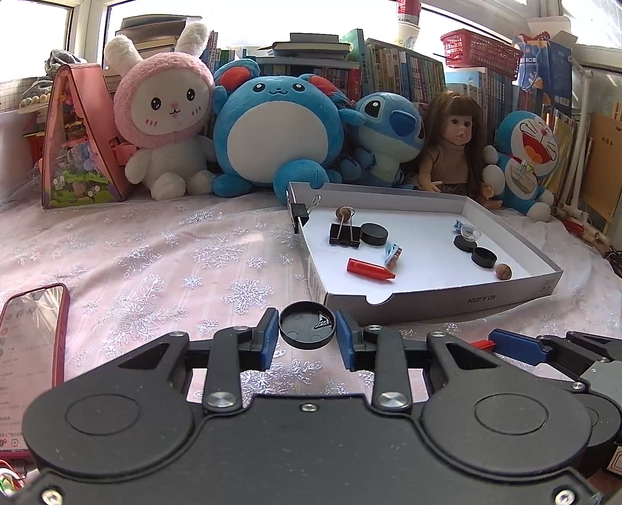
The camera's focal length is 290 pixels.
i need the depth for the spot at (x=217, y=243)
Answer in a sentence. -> The range from the camera to the spot at (x=217, y=243) is 11.7 inches.
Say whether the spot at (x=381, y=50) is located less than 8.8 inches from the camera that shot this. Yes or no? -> No
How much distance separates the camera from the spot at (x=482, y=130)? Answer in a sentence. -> In this image, the depth of the spot at (x=482, y=130) is roughly 18.6 inches.
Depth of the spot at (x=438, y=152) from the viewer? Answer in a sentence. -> Seen from the camera, the spot at (x=438, y=152) lies at a depth of 19.1 inches.
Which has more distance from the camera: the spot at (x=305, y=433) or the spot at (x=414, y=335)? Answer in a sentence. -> Checking the spot at (x=414, y=335) against the spot at (x=305, y=433), the farther from the camera turns out to be the spot at (x=414, y=335).
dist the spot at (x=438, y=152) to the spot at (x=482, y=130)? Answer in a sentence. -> The Euclidean distance from the spot at (x=438, y=152) to the spot at (x=482, y=130) measures 4.7 inches.
